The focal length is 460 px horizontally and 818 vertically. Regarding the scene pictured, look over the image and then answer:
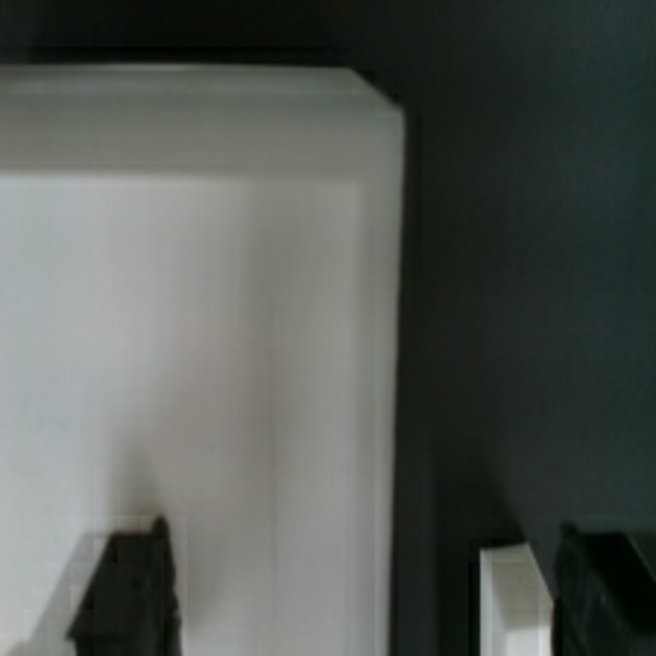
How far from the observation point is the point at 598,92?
0.167 metres

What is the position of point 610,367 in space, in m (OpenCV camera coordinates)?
(0.111, 0.010, 0.185)

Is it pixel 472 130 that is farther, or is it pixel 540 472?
pixel 540 472

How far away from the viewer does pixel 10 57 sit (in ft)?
0.525

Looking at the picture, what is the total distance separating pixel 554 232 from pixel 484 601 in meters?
0.090

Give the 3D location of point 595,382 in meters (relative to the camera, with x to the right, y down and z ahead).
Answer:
(0.105, 0.013, 0.186)

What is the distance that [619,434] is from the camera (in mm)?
190

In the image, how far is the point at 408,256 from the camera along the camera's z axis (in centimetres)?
17.5

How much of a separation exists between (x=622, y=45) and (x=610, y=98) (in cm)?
1.1

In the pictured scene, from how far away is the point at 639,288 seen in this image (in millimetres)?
180

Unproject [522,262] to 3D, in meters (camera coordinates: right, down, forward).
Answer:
(0.072, -0.013, 0.177)

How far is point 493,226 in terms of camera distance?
0.174 meters

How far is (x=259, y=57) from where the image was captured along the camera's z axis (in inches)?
6.37

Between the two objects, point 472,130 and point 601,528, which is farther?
point 601,528

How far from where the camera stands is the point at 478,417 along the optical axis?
0.187 meters

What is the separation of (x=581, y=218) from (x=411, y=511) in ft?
0.302

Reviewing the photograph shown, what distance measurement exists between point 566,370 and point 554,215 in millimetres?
36

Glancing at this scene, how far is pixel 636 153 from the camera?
0.171 metres

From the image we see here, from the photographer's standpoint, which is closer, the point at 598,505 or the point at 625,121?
the point at 625,121

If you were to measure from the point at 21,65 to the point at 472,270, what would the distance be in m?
0.167

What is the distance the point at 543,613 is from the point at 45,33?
213mm
